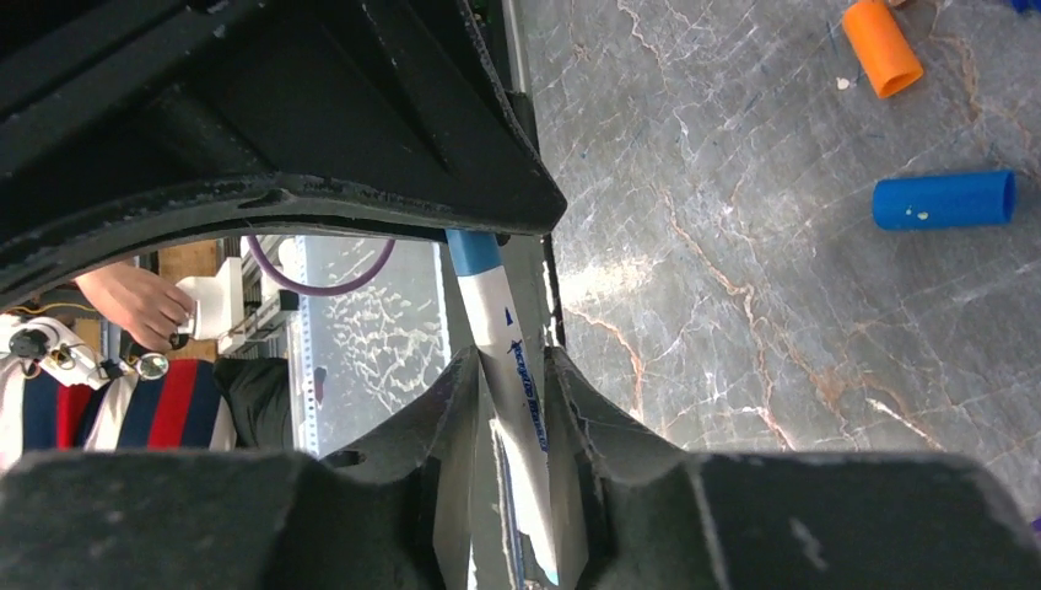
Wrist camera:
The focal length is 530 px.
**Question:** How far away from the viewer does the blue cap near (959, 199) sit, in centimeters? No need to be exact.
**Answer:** I'd say 15 cm.

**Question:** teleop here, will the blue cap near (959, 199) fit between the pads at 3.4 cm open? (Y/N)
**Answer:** Y

